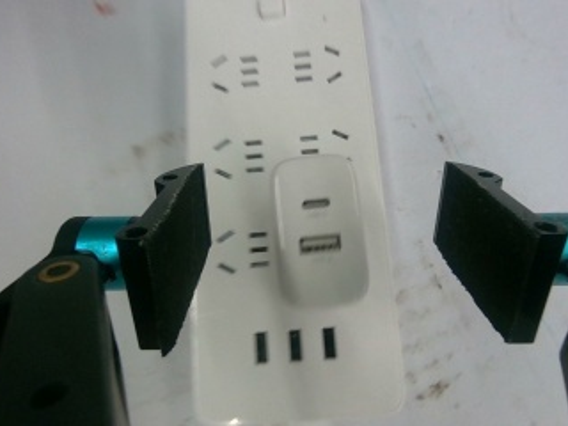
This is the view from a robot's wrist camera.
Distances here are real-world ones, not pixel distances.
The distance from pixel (x=128, y=139) to pixel (x=176, y=300) is 150 mm.
As for pixel (x=306, y=105) and pixel (x=107, y=139), the farther away is pixel (x=107, y=139).
The camera sees pixel (x=176, y=300) at a depth of 90 mm.
Pixel (x=377, y=107) sits 205 mm from the camera.
